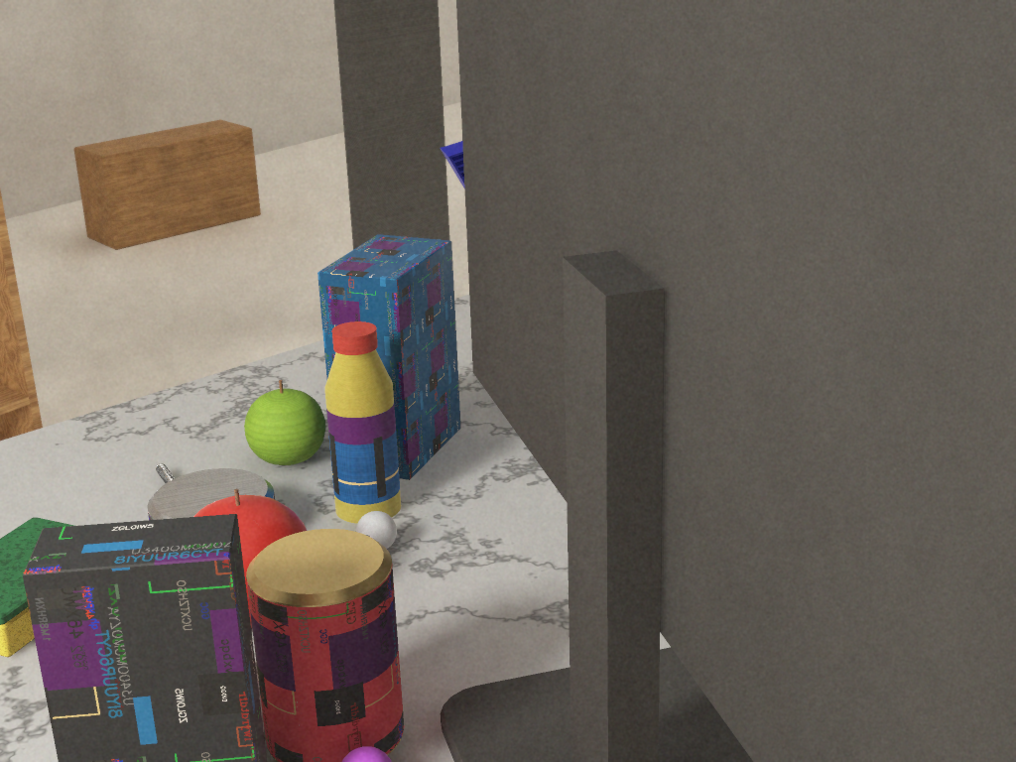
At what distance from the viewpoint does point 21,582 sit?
0.857 meters

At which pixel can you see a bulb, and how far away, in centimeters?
(378,527), 92.2 centimeters

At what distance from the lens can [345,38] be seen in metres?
2.808

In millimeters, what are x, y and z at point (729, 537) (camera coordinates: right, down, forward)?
(86, 60, 537)

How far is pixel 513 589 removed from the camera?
2.910 ft

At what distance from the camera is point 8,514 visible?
3.296 feet

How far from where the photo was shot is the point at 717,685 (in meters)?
0.571

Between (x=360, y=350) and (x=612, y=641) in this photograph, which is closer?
(x=612, y=641)

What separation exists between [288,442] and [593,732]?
0.441 metres

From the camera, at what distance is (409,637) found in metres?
0.840

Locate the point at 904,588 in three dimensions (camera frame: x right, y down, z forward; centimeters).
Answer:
(11.8, 6.2, 41.3)

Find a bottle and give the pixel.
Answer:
[361, 426]

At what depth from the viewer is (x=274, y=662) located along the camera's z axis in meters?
0.699

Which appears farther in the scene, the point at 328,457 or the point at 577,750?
the point at 328,457

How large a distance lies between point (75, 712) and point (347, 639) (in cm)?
13.2

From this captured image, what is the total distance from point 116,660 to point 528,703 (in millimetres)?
236

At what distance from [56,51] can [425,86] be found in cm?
155.4

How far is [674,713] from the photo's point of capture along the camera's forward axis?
746 mm

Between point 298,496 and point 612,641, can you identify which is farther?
point 298,496
